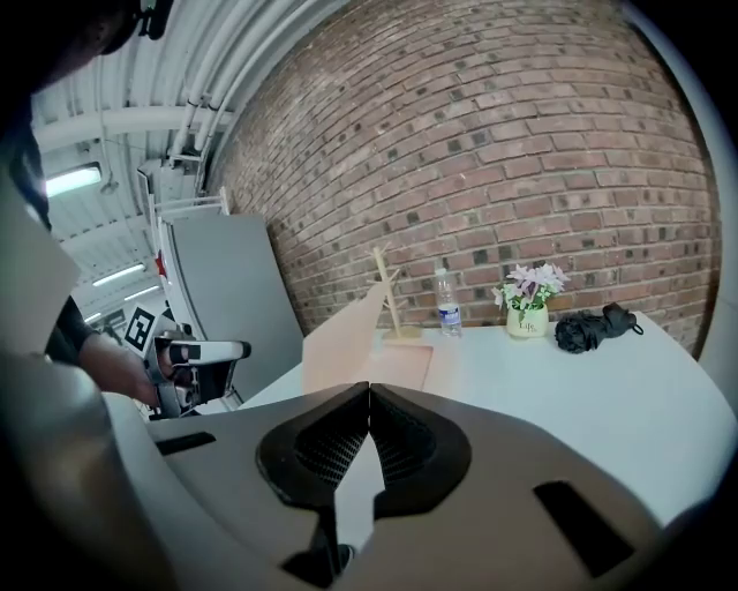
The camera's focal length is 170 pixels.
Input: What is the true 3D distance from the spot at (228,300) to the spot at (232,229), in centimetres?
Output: 36.0 centimetres
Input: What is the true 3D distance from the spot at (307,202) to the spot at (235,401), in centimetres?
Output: 100.3 centimetres
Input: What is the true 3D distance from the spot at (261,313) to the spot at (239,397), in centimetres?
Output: 43.1 centimetres
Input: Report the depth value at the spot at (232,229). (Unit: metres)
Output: 0.702 metres
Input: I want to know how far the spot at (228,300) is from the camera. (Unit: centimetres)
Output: 67.6 centimetres
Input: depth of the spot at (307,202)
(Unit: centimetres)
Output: 75.0 centimetres
